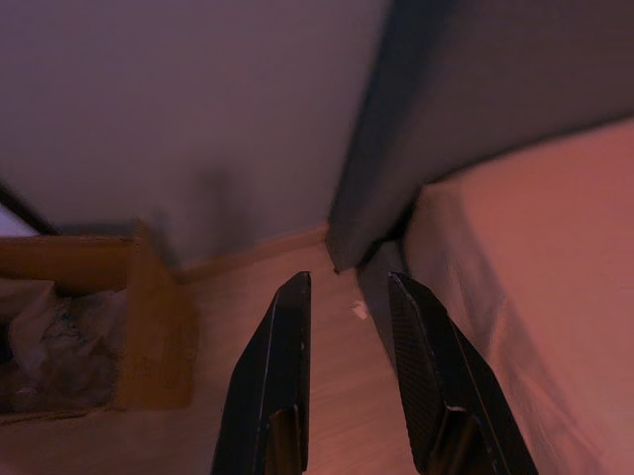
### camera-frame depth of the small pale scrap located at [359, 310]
818mm

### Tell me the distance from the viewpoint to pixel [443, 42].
316mm

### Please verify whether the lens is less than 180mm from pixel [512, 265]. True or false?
false

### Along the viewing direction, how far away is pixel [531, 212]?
460mm

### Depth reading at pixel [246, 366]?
74mm

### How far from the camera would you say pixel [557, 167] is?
490mm

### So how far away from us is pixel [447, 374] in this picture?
72mm

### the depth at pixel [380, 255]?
675mm

